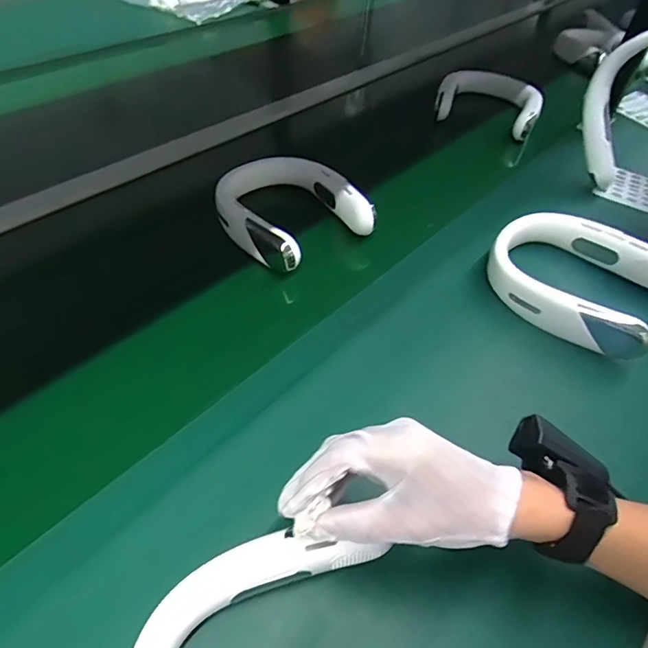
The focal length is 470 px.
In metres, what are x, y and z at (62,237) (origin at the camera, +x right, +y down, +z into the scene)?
(-0.610, -0.201, 1.095)

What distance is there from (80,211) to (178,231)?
220 mm

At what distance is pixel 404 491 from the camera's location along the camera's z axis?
0.979ft

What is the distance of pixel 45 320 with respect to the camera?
113.9 centimetres

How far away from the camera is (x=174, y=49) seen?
118.7cm

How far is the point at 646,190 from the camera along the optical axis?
0.789 meters

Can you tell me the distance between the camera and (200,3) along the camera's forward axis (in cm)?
123.3

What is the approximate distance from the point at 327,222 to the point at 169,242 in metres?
0.620

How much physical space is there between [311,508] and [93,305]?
1.051 meters

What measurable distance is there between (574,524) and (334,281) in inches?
18.24

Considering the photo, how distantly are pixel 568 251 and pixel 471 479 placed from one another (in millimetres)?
481

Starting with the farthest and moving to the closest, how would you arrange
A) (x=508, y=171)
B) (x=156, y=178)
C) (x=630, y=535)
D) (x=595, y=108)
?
1. (x=156, y=178)
2. (x=508, y=171)
3. (x=595, y=108)
4. (x=630, y=535)

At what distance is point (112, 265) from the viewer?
1155 mm

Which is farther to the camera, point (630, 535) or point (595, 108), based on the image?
point (595, 108)

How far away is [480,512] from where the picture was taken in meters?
0.291

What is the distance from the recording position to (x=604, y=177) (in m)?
0.777

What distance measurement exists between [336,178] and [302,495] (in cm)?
49.8

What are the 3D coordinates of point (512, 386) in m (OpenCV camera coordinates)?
(0.254, 0.084, 0.633)

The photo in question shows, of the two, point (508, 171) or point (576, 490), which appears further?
point (508, 171)

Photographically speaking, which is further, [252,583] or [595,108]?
[595,108]

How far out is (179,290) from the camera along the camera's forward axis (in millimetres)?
1205

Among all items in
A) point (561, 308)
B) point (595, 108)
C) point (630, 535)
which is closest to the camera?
point (630, 535)

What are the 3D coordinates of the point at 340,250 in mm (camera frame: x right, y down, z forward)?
(25, -108, 690)
